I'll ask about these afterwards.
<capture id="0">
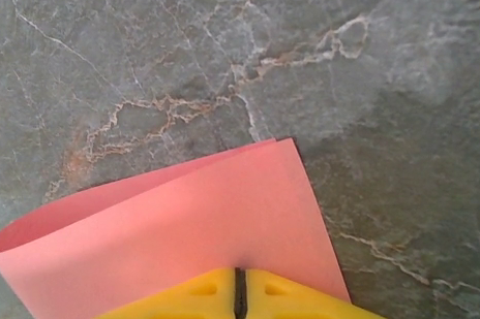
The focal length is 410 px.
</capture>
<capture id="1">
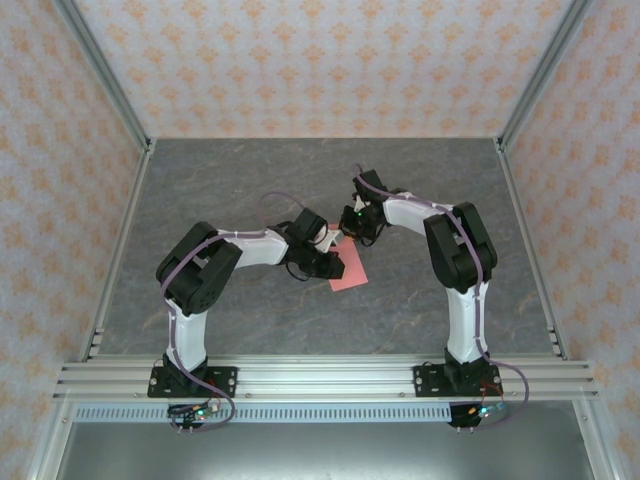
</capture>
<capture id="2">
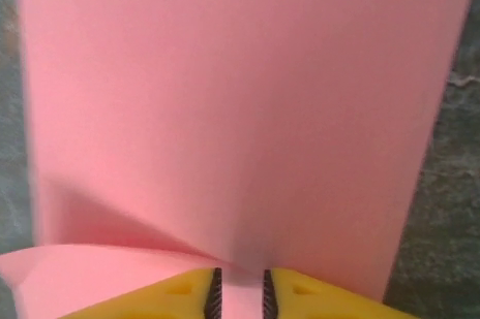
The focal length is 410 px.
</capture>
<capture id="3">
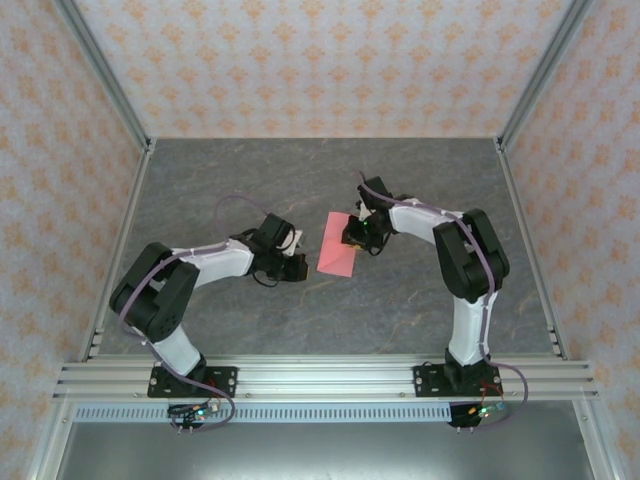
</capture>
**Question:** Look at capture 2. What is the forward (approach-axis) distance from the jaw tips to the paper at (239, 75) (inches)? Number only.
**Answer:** 0.4

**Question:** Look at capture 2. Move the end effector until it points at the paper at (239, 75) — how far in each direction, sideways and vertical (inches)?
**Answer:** left 0.0, up 1.9

